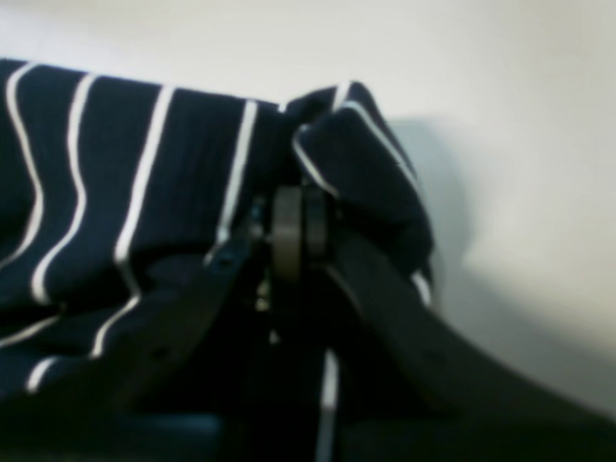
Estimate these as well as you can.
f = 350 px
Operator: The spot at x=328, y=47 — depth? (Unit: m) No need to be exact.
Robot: The camera is 0.15 m from the spot at x=328, y=47.
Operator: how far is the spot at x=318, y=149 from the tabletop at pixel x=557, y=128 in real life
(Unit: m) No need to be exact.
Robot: Roughly 0.07 m in a straight line.
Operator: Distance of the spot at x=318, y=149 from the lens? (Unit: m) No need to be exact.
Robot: It's 0.11 m away.
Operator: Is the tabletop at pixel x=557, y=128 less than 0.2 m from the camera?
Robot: yes
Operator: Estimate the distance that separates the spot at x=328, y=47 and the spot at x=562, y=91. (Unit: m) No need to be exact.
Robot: That's roughly 0.09 m.
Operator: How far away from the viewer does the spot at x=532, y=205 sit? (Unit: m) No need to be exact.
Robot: Close to 0.11 m.
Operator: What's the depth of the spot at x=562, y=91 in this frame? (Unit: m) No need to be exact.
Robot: The depth is 0.11 m.
